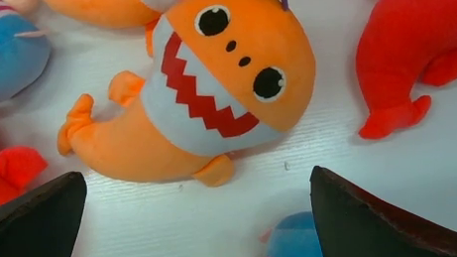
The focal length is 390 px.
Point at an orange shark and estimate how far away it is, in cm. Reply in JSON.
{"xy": [229, 85], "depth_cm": 25.0}
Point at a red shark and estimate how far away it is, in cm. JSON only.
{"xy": [453, 0], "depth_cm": 26.1}
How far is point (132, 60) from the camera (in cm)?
36.3
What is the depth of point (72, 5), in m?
0.330
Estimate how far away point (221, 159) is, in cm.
30.3
